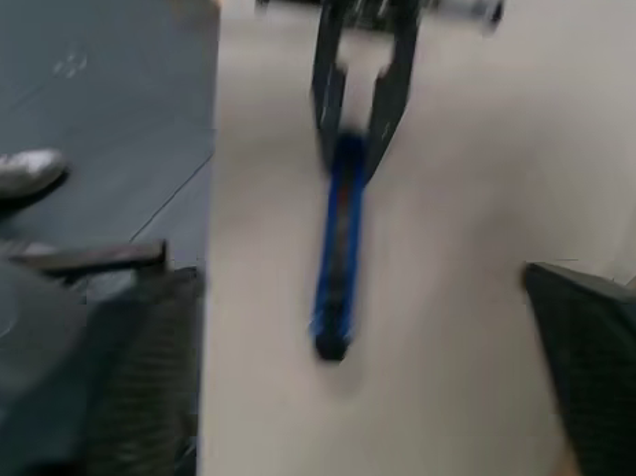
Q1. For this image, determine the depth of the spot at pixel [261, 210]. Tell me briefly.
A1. Roughly 23.9 cm from the viewpoint.

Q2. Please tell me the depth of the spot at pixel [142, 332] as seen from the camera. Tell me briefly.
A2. Maybe 7.2 cm.

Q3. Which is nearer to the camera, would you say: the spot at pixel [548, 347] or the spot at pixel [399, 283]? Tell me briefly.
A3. Closer: the spot at pixel [548, 347]

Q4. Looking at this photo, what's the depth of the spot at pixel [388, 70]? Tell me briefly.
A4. That's 22.6 cm.

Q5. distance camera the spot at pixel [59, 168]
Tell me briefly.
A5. Estimated at 108.7 cm.

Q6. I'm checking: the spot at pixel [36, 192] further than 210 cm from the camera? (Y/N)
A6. N

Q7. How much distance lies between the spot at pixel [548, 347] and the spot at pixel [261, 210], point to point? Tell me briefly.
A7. My estimate is 16.5 cm.

